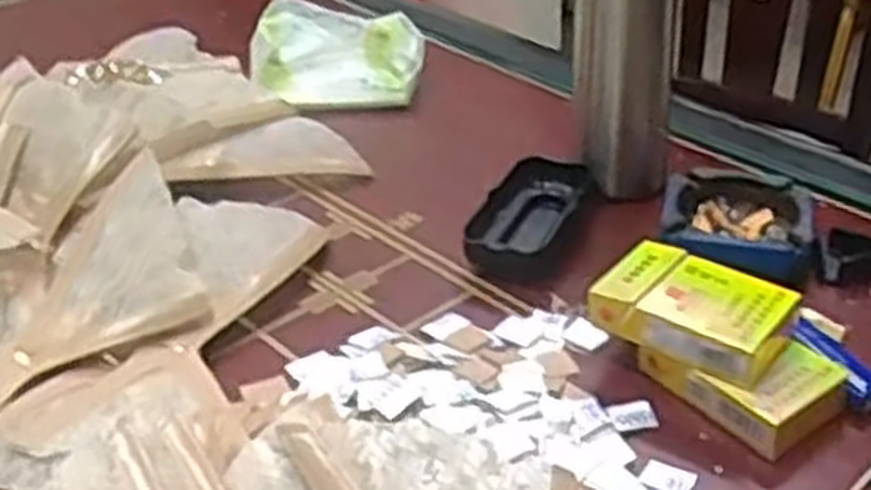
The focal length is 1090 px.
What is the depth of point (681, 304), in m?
0.530
